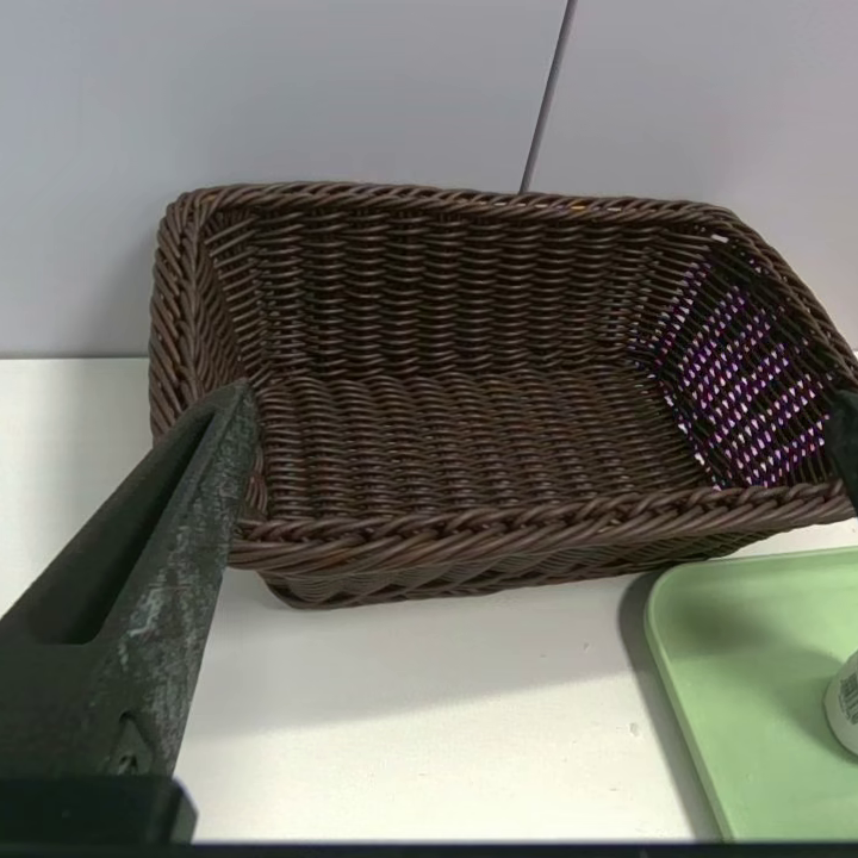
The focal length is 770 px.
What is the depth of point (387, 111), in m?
0.338
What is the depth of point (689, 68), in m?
0.354
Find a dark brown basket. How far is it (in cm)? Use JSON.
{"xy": [542, 367], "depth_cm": 44.3}
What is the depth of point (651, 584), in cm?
36.8
